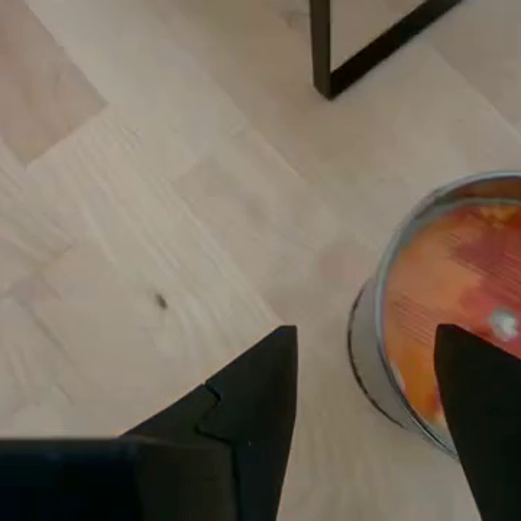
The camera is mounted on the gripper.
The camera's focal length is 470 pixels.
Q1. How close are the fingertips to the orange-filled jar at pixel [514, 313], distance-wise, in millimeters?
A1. The orange-filled jar at pixel [514, 313] is 55 mm away.

